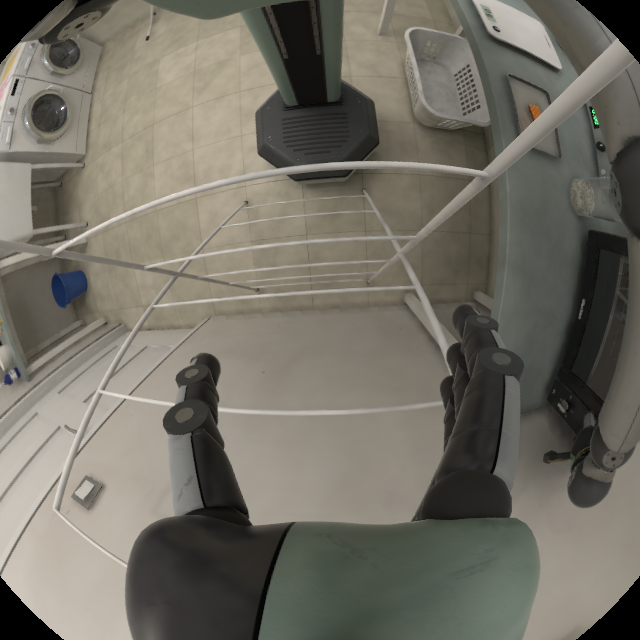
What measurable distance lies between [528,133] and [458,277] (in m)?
1.305

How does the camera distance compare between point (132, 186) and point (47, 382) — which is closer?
point (47, 382)

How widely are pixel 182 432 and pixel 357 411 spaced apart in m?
0.232

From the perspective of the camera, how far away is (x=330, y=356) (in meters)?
0.885

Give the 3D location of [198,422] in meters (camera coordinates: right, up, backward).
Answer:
(-0.046, -0.039, -0.080)

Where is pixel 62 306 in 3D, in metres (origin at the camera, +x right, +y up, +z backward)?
(-2.041, 0.107, -1.189)

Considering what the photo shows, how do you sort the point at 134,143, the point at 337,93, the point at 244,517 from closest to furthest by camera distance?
the point at 244,517 → the point at 337,93 → the point at 134,143

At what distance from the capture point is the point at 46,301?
1154 millimetres

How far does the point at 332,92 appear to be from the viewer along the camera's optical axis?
639 millimetres

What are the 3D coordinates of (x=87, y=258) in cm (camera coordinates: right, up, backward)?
(-42.1, 11.1, -29.6)

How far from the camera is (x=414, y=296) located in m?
1.229

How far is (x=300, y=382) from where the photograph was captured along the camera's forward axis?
0.752 meters

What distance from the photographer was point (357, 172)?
106.6 cm

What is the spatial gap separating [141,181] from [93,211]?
1.857ft

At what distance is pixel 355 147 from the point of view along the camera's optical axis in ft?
2.669

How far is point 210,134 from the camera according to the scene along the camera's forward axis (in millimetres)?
995

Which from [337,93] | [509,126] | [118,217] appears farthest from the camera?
[337,93]

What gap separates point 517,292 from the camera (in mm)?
362

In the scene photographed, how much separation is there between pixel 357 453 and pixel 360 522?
0.550 feet

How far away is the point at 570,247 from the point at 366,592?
62.7 cm

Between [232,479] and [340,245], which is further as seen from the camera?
[340,245]

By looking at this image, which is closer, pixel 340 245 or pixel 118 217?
pixel 118 217

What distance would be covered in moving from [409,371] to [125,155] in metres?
2.029
